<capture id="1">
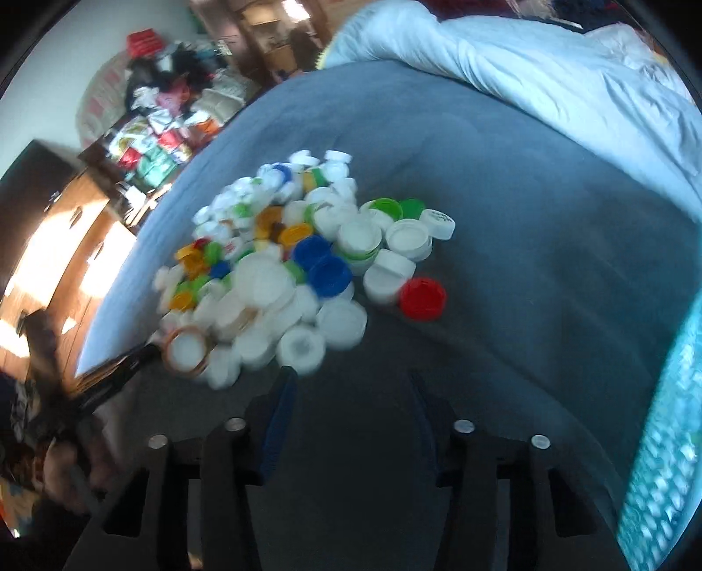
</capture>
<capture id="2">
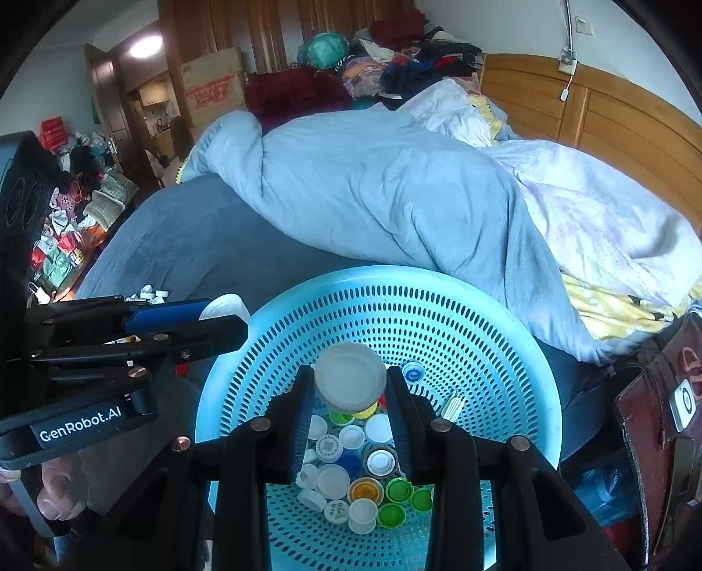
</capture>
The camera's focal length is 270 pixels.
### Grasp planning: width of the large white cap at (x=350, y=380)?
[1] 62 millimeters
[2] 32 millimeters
[2]

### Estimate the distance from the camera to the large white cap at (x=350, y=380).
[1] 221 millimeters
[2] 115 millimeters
[2]

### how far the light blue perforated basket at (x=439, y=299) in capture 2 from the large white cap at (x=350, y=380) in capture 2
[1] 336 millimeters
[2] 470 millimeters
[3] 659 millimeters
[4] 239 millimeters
[4]

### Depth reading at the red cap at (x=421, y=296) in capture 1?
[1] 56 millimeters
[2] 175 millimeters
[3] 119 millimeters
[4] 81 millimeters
[2]

